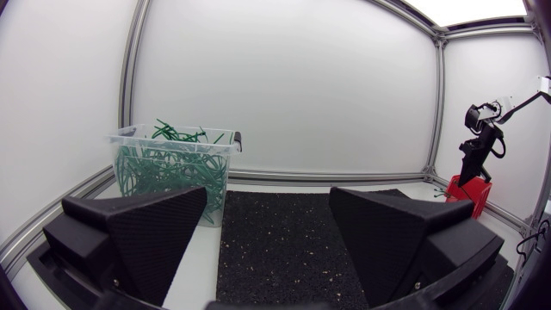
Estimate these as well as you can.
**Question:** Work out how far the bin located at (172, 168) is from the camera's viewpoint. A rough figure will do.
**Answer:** Around 12 in.

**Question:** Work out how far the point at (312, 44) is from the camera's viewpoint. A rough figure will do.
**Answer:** Around 23 in.

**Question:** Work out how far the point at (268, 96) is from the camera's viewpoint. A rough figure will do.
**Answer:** Around 24 in.

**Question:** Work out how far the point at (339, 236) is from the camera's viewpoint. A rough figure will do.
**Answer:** Around 13 in.

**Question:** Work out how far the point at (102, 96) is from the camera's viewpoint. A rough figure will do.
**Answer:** Around 16 in.

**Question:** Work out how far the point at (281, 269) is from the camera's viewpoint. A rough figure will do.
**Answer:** Around 10 in.

